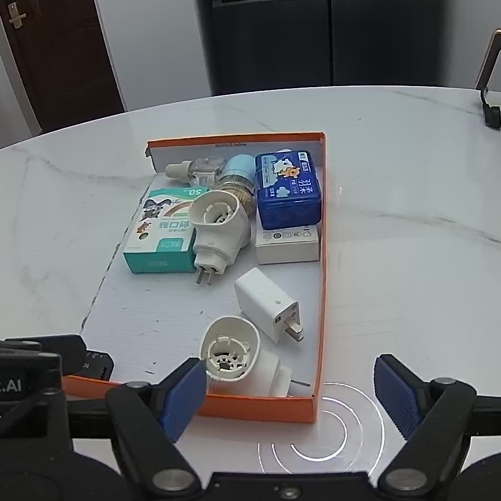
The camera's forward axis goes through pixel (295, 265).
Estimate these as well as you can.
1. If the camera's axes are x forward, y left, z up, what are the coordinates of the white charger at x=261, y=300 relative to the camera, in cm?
(30.5, 2.2, -2.4)
